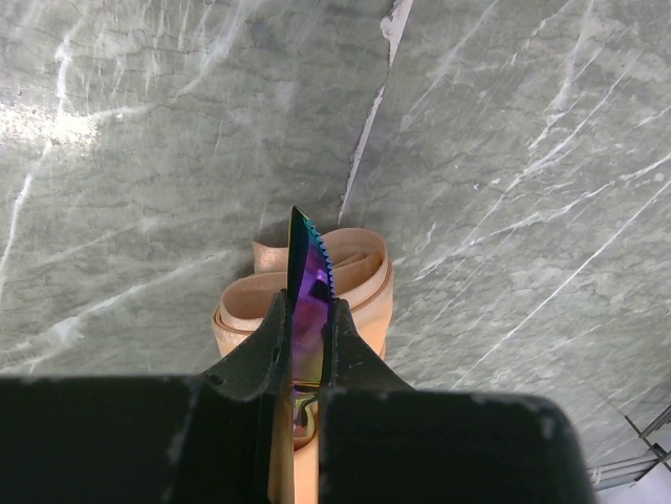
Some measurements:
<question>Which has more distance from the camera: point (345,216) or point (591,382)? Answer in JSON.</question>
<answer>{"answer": "point (591,382)"}</answer>
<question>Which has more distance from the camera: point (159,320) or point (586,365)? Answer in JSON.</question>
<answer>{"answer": "point (586,365)"}</answer>
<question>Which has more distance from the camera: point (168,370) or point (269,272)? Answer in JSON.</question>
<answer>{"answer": "point (168,370)"}</answer>
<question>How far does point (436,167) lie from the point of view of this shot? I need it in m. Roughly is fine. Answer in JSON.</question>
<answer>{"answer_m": 0.19}</answer>
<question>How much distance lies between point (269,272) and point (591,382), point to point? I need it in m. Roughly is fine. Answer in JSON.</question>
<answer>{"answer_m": 0.36}</answer>
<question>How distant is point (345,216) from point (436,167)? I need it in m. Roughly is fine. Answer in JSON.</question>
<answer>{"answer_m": 0.05}</answer>
